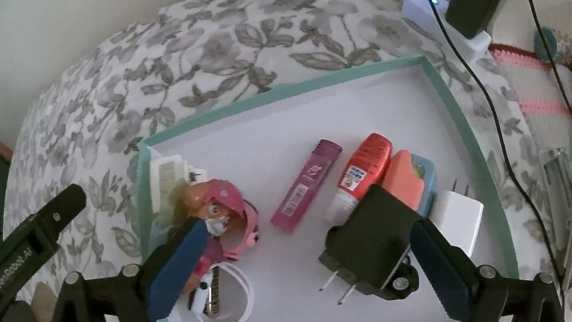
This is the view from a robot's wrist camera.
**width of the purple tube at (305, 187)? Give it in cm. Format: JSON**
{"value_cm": 2}

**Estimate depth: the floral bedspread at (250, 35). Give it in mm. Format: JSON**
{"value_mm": 265}

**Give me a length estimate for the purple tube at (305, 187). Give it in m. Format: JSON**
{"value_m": 0.08}

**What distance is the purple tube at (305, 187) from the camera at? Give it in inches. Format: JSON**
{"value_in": 7}

